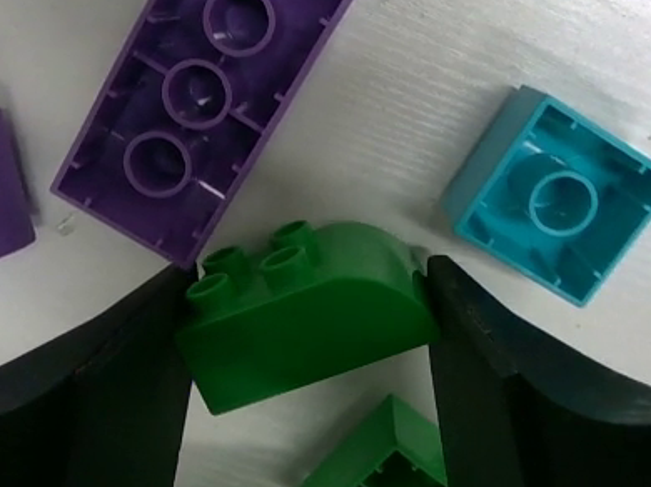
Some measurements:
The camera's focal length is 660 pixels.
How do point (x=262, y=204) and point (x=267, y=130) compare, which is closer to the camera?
Point (x=267, y=130) is closer.
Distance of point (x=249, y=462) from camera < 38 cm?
Yes.
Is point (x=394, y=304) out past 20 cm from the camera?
No.
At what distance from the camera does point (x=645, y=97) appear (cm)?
About 13.9 cm from the camera.
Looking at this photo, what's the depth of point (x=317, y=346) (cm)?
Roughly 12.8 cm.
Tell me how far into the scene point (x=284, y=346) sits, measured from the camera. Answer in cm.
It's 12.8 cm away.
